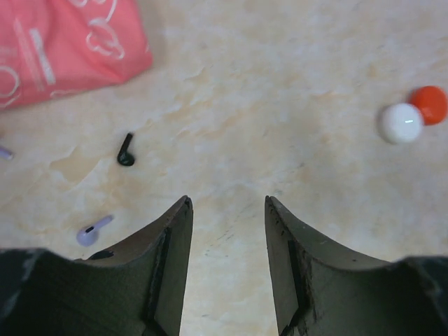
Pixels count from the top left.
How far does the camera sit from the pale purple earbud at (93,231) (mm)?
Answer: 240 mm
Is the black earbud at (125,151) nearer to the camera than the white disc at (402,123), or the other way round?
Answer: the black earbud
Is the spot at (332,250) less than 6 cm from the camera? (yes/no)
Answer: no
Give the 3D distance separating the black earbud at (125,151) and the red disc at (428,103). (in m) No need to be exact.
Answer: 0.35 m
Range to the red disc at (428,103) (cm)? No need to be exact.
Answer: 33 cm
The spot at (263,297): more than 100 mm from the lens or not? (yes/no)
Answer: yes
